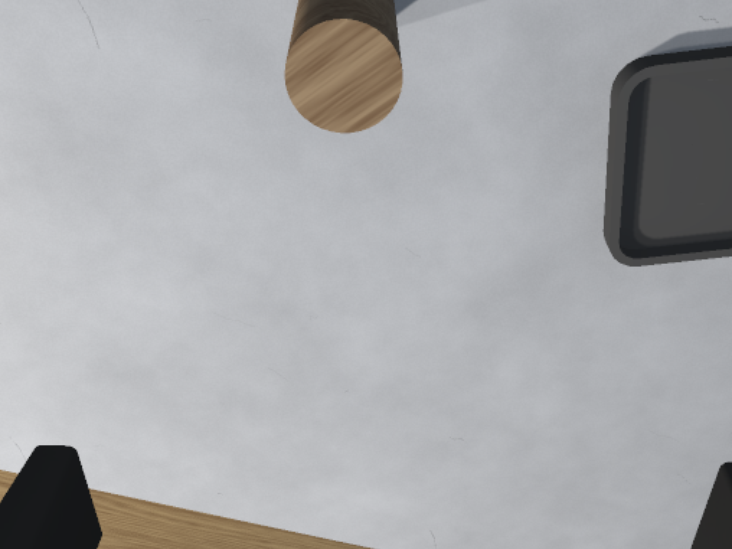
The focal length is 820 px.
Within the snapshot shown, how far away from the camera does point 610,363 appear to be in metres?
0.39

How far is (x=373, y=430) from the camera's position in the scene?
0.41 metres

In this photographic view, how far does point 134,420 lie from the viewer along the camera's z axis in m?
0.40

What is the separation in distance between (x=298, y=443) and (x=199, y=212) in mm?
139

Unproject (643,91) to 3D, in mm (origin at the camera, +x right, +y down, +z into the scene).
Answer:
(104, -69, 306)

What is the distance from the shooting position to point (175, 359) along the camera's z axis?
0.38 m

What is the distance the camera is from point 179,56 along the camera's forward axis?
301mm

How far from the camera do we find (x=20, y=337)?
37.4 centimetres

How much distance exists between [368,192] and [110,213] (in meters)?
0.11

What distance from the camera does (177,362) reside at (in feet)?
1.26

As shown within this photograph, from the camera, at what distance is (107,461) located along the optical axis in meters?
0.42

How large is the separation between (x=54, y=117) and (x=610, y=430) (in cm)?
29.6

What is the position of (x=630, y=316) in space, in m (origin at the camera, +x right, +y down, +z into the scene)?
(0.121, 0.019, 0.370)
